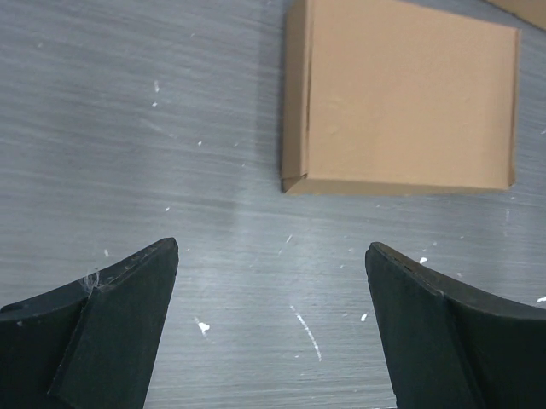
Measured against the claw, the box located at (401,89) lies right.
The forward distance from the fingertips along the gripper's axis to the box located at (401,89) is 9 inches.
